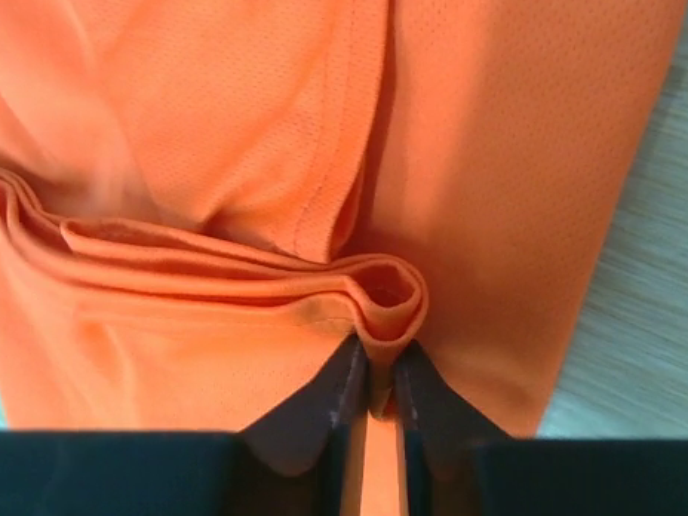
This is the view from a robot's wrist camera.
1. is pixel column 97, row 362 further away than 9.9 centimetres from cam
yes
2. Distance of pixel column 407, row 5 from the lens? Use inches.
roughly 4.6 inches
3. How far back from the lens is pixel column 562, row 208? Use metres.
roughly 0.115 metres
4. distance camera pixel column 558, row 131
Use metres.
roughly 0.110 metres
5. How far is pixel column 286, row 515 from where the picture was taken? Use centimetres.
roughly 4.9 centimetres
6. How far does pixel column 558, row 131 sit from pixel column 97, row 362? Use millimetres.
roughly 162 millimetres
